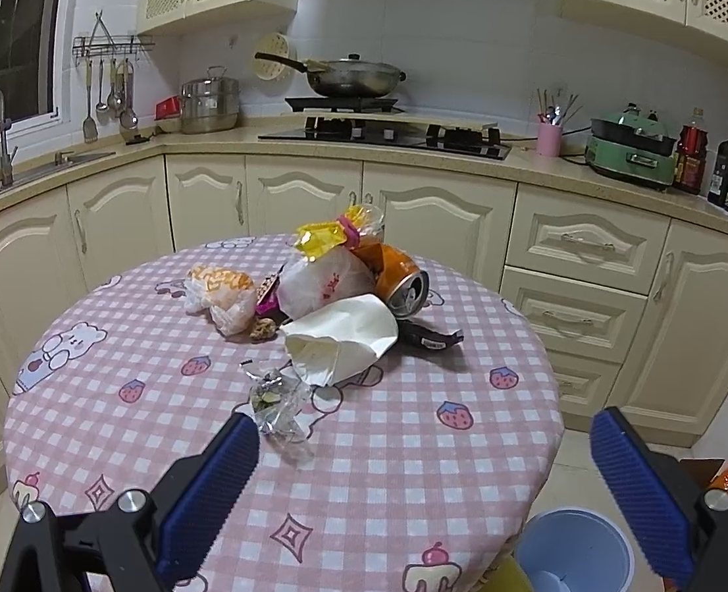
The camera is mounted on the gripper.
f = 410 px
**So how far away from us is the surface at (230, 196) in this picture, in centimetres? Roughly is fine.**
The camera is 126 centimetres from the surface at (230, 196).

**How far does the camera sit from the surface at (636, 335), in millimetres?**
923 millimetres from the camera.

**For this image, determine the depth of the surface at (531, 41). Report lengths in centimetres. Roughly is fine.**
The camera is 116 centimetres from the surface at (531, 41).

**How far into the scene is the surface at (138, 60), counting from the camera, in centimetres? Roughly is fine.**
About 153 centimetres.

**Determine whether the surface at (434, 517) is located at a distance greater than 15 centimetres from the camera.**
Yes.

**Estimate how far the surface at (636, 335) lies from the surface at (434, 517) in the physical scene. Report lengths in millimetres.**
Roughly 992 millimetres.

